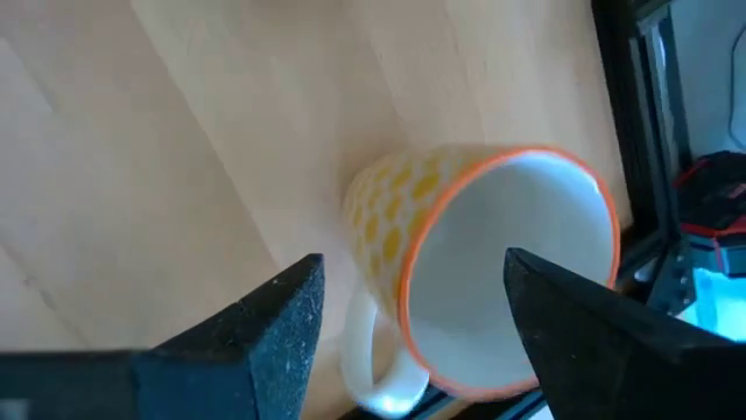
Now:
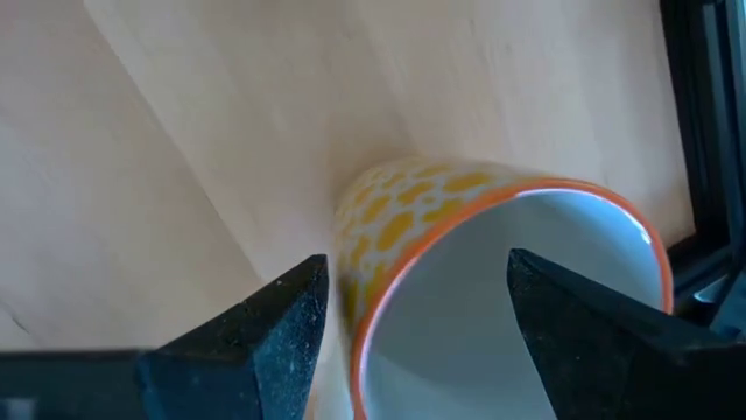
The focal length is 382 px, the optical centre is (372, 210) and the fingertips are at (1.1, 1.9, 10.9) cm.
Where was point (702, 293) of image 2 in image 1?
[641, 272]
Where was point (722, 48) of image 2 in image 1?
[644, 71]
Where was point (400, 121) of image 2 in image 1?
[396, 123]
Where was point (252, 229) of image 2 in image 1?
[272, 220]
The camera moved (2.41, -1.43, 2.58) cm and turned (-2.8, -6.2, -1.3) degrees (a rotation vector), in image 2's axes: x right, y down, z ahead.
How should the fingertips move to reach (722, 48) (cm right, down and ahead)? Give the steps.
Same point in image 1: (644, 71)
Lens distortion: small
Without the rotation = (644, 71) rotated by (2.8, 6.2, 1.3) degrees = (722, 43)
Disparity in y = 43 − 48 = -5 px, too small to triangulate
Depth ≈ 18.6 cm
Right of the camera ≈ 17.2 cm
Down from the camera ≈ -8.0 cm
From the fingertips = (right, down, depth) − fingertips = (17.2, -8.0, 18.6) − (1.1, 1.9, 10.9) = (16.1, -9.9, 7.7) cm
Between the fingers? no
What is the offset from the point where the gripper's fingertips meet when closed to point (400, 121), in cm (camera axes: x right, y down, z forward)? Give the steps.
Same point in image 1: (396, 123)
Lens distortion: small
Without the rotation = (396, 123) rotated by (2.8, 6.2, 1.3) degrees = (441, 103)
Disparity in x = 441 − 400 = 41 px
Pixels from centre = 441 − 372 = 69 px
Depth = (focal length × move right − pixels from centre × move ahead) ÷ disparity = (382 × 2.41 − 69 × 2.58) ÷ 41 = (920.62 − 178.02) ÷ 41 = 742.6 ÷ 41 = 18.1 cm
Right of the camera = (x − centre x) × depth ÷ focal length = (400 − 372) × 18.1 ÷ 382 = 1.3 cm
Down from the camera = (y − centre y) × depth ÷ focal length = (121 − 210) × 18.1 ÷ 382 = -4.2 cm
From the fingertips = (right, down, depth) − fingertips = (1.3, -4.2, 18.1) − (1.1, 1.9, 10.9) = (0.2, -6.1, 7.2) cm
Between the fingers? no
